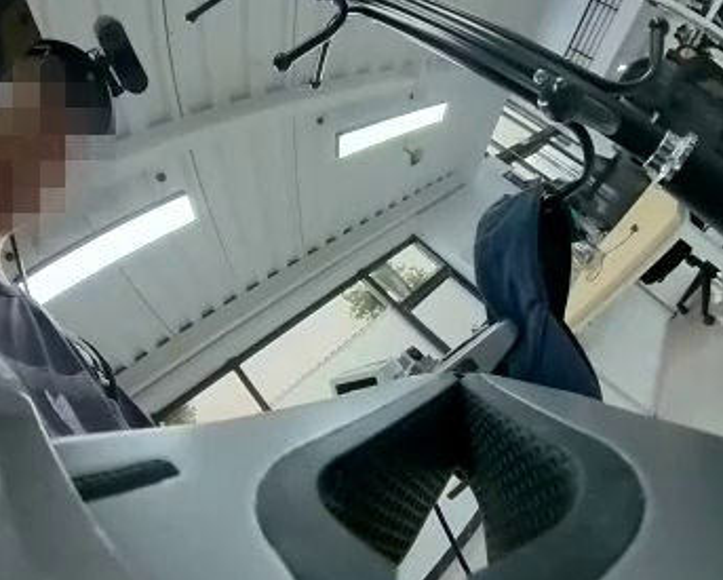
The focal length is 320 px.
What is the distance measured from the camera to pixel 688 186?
0.497 ft

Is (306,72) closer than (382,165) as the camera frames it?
Yes

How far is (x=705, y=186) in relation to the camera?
0.141 meters

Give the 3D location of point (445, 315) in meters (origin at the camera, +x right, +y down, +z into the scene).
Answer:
(1.040, 0.340, 3.986)

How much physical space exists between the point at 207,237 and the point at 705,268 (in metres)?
3.571

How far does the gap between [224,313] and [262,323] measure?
0.413 m

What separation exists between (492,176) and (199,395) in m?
5.016

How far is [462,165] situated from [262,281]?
3.315 metres

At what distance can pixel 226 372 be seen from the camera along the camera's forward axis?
3.461 metres

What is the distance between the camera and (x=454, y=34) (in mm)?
238

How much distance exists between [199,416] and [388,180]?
327.4 cm

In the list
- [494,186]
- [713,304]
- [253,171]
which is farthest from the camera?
[494,186]

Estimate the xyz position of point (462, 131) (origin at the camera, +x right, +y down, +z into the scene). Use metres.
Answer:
(1.272, -2.106, 3.758)

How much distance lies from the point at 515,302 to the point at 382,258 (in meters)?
3.963

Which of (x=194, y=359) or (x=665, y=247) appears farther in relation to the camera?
(x=194, y=359)

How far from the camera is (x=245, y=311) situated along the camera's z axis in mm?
3426

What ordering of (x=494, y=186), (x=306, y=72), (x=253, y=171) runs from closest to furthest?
(x=306, y=72)
(x=253, y=171)
(x=494, y=186)

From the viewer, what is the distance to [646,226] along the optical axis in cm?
93.8

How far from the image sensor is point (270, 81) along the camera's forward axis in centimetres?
187.7

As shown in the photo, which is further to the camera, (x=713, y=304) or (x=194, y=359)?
(x=194, y=359)

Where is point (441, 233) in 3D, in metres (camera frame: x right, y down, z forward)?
(1.085, -0.777, 4.282)

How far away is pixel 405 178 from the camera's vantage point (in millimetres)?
3868

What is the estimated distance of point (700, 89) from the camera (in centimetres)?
48.7
